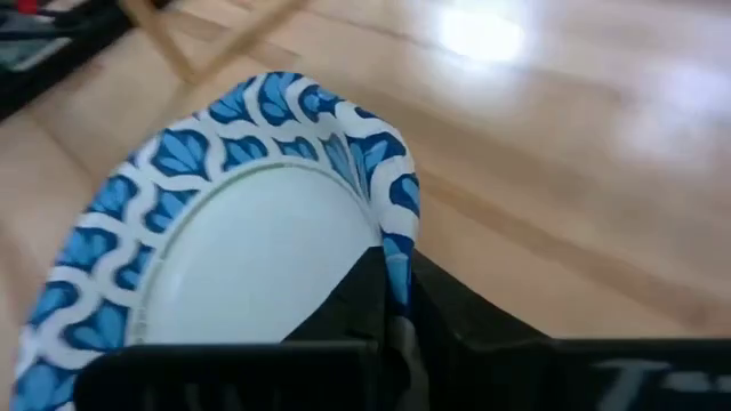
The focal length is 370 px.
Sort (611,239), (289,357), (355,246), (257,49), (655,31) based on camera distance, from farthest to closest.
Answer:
(257,49) → (655,31) → (611,239) → (355,246) → (289,357)

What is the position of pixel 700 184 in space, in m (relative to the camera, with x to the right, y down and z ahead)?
(0.151, -0.009, 0.165)

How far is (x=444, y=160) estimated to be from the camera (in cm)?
20.4

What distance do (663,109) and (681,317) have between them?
0.112m

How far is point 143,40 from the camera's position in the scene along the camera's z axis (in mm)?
363

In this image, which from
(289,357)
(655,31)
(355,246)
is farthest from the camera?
(655,31)

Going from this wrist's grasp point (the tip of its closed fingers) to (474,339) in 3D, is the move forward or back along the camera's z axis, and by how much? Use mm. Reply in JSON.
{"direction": "back", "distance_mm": 50}

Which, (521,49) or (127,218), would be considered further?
(521,49)

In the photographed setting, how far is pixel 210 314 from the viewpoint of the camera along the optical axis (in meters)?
0.155

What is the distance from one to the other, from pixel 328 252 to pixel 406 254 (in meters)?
0.054

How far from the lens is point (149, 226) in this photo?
17.0 cm

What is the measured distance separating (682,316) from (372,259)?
130 mm

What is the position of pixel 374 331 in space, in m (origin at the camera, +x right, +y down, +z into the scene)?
(0.002, 0.021, 0.061)

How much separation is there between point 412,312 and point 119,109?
0.324 m

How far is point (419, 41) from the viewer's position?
267 mm

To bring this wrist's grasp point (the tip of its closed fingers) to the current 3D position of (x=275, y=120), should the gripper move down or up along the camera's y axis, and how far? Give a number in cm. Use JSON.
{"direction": "up", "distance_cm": 5.4}

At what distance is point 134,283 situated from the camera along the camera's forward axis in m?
0.163

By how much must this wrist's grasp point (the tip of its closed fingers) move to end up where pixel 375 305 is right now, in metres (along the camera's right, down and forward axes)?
(-0.009, 0.001, -0.039)

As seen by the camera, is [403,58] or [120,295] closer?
[120,295]

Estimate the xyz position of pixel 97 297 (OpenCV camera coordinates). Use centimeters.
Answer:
(-11.2, 3.9, 15.4)

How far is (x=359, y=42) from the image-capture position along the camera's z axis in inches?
11.11

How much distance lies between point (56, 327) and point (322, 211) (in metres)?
0.112

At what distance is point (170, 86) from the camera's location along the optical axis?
30.7 cm

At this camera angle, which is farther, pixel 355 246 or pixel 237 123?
pixel 237 123

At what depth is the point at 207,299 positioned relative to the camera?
0.158 metres

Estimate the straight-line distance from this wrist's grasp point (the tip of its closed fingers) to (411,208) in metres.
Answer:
0.018
